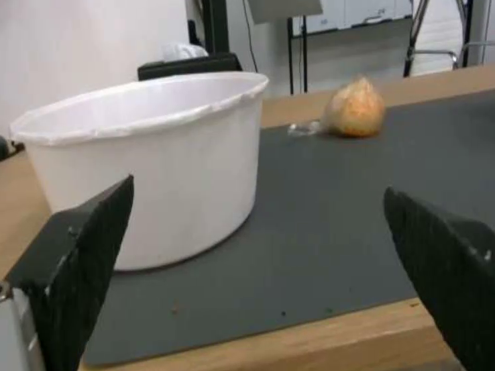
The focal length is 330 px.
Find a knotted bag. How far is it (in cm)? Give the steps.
Position in the image: (353, 109)
Edge pixels: (329, 100), (384, 114)
Size in the image = sqrt((384 - 329)**2 + (114 - 100)**2) = 57 px
Real size ~ 7.7 cm
Depth = focal length * real size / size in the image = 330 * 7.7 / 57 = 44.6 cm
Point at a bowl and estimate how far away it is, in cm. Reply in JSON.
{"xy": [146, 156], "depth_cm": 21.4}
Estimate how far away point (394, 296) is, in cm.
20.2
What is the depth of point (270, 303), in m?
0.212
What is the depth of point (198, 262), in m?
0.257
